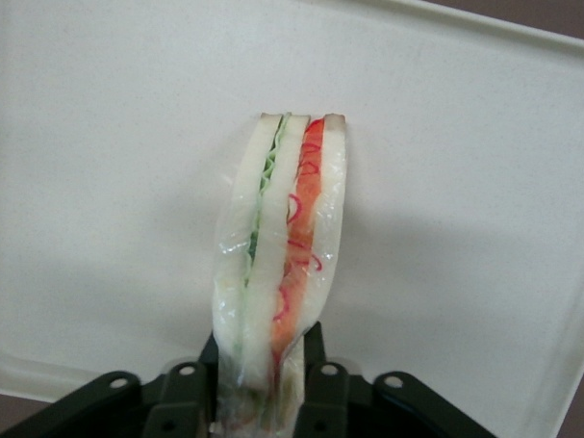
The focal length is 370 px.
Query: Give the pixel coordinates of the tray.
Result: x=468, y=177
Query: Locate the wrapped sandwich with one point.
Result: x=281, y=255
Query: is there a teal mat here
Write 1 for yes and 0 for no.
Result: 0
